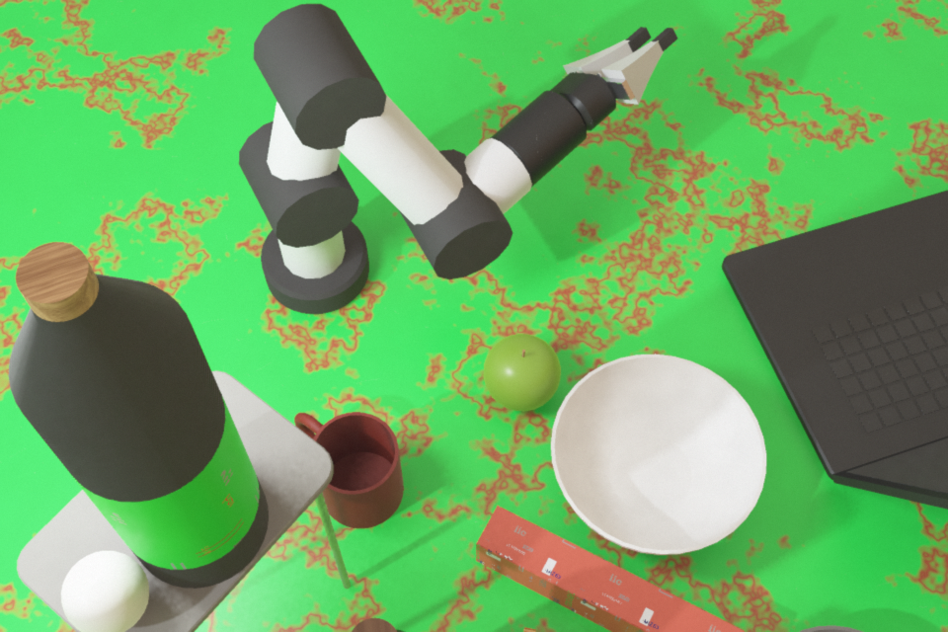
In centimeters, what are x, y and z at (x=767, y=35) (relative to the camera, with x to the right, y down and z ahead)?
(32.2, -30.8, 130.9)

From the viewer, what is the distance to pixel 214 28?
4.306 ft

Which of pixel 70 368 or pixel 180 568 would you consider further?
pixel 180 568

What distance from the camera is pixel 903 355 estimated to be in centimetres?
110.3

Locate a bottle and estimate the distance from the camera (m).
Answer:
(136,417), 0.544 m

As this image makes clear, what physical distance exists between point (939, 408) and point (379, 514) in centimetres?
51.2

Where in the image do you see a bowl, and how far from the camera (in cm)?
[658,454], 106.5 cm

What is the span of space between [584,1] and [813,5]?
255 mm

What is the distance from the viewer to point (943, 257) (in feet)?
3.793

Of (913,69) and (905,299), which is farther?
(913,69)

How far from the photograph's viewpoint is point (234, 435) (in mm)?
661

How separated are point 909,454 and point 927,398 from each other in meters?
0.074

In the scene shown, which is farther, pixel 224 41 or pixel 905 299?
pixel 224 41

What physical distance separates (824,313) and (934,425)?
14.1 centimetres

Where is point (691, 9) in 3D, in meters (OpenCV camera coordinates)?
(0.242, -0.341, 1.327)

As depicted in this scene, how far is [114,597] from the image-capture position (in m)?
0.699

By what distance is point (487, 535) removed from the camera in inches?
38.71

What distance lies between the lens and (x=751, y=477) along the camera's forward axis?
39.96 inches

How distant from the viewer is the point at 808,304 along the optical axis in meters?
1.130
